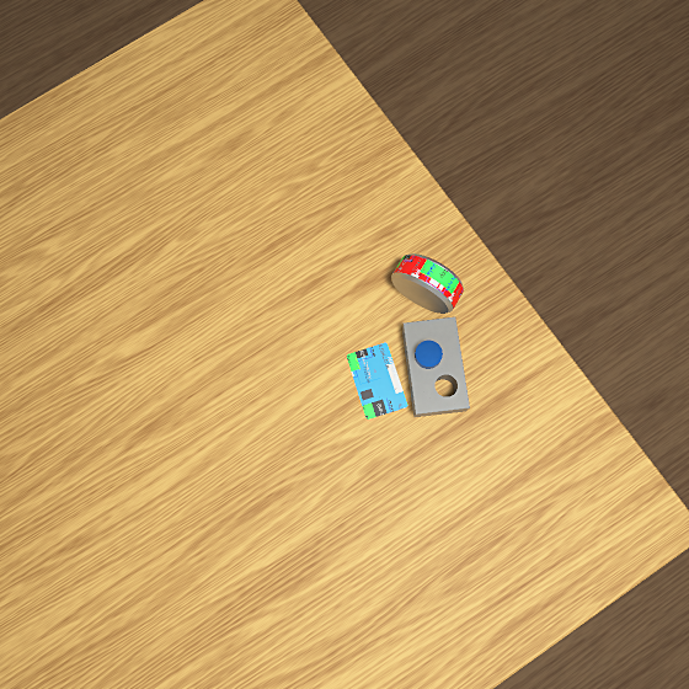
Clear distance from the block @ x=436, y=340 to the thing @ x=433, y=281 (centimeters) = 0.6 centimeters
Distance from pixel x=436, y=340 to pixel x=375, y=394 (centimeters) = 10.1 centimeters
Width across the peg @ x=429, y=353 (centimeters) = 3.2 centimeters
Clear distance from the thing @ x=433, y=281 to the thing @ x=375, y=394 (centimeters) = 6.3 centimeters
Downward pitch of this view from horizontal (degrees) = 77 degrees
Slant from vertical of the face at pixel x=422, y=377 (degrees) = 90 degrees
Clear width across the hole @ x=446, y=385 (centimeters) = 2.7 centimeters
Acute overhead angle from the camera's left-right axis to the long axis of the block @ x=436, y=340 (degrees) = 84 degrees
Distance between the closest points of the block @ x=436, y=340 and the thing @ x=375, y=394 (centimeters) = 0.6 centimeters
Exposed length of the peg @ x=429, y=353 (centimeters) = 1.5 centimeters
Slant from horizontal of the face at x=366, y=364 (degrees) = 0 degrees
